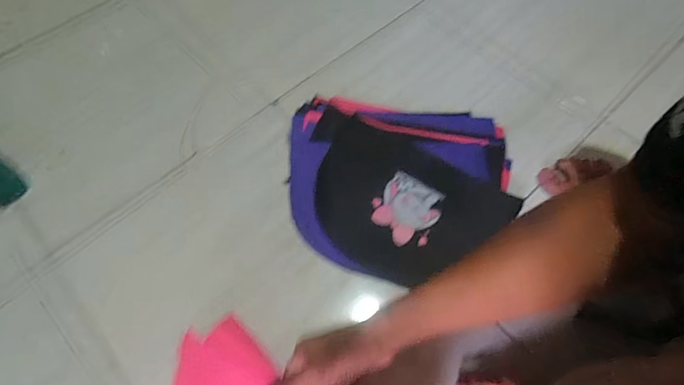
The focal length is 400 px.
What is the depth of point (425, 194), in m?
0.581
